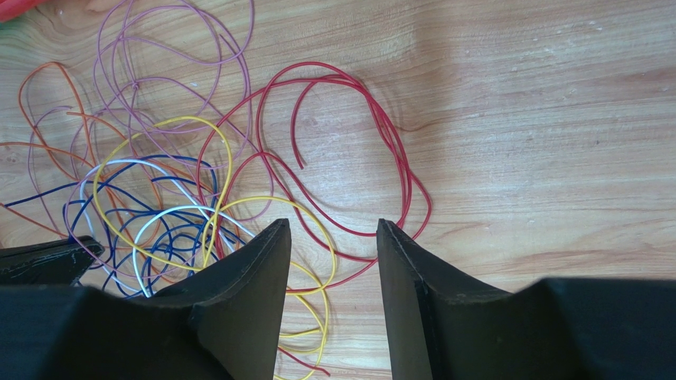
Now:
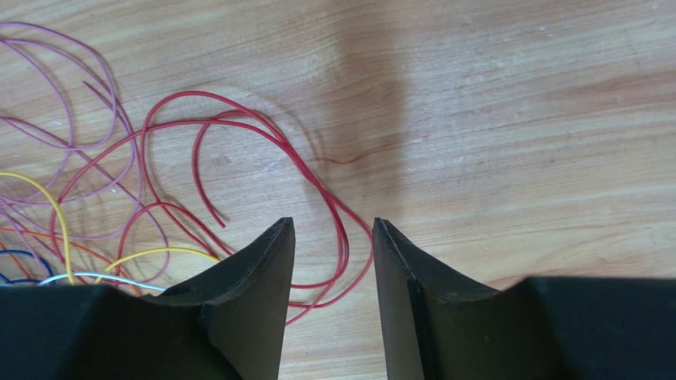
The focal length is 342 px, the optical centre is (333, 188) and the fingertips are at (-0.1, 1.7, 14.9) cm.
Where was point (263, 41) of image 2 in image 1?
[357, 27]
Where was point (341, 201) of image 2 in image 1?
[403, 164]
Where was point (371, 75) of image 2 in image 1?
[439, 58]
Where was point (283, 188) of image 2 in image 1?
[356, 149]
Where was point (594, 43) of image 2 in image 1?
[642, 36]
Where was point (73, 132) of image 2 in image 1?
[211, 90]
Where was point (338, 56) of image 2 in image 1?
[414, 41]
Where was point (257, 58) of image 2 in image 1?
[350, 40]
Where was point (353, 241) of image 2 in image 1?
[410, 202]
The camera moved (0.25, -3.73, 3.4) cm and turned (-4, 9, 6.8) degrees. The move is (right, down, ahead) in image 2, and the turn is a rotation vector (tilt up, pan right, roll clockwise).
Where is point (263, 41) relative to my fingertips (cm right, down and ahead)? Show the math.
Same point in image 1: (357, 27)
Lens distortion: small
Corrected for the turn = (357, 27) rotated by (4, -9, -6.8) degrees = (282, -3)
Shift in y = -3 − 41 = -44 px
Pixels from centre = -3 − 188 = -191 px
Depth = (focal length × move down − pixels from centre × move ahead) / shift = (342 × (-3.73) − (-191) × 3.4) / (-44) = (-1275.66 − (-649.4)) / (-44) = -626.26 / (-44) = 14.2 cm
Right of the camera = (x − centre x) × depth / focal length = (263 − 333) × 14.2 / 342 = -2.9 cm
Down from the camera = (y − centre y) × depth / focal length = (41 − 188) × 14.2 / 342 = -6.1 cm
Offset = (right, down, depth) − fingertips = (-2.9, -6.1, 14.2) − (-0.1, 1.7, 14.9) = (-2.8, -7.8, -0.7) cm
Would the fingertips close on that exact spot? no
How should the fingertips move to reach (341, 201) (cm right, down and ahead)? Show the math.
Same point in image 1: (403, 164)
Lens distortion: small
Corrected for the turn = (403, 164) rotated by (4, -9, -6.8) degrees = (344, 136)
Shift in y = 136 − 201 = -65 px
Pixels from centre = 136 − 188 = -52 px
Depth = (focal length × move down − pixels from centre × move ahead) / shift = (342 × (-3.73) − (-52) × 3.4) / (-65) = (-1275.66 − (-176.8)) / (-65) = -1098.86 / (-65) = 16.9 cm
Right of the camera = (x − centre x) × depth / focal length = (341 − 333) × 16.9 / 342 = 0.4 cm
Down from the camera = (y − centre y) × depth / focal length = (201 − 188) × 16.9 / 342 = 0.6 cm
Offset = (right, down, depth) − fingertips = (0.4, 0.6, 16.9) − (-0.1, 1.7, 14.9) = (0.5, -1.1, 2.0) cm
Would the fingertips close on that exact spot? no
